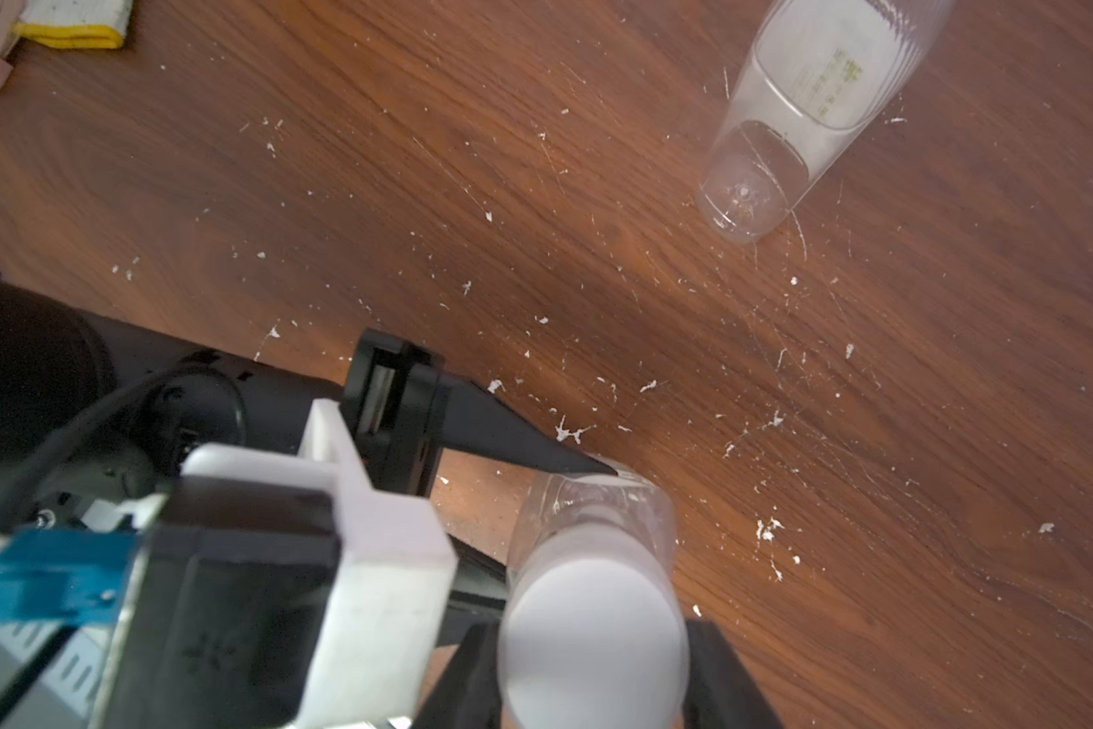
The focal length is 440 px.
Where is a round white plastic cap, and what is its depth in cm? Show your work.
Position in the image: (595, 653)
Edges: (498, 647), (687, 647)
Size in the image = 687 − 498 = 189 px
Real size ≈ 3.5 cm
Depth = focal length × real size / size in the image = 440 × 3.5 / 189 = 8.1 cm
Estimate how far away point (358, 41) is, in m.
0.330
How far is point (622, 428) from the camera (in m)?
0.304
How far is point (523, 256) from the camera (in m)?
0.315
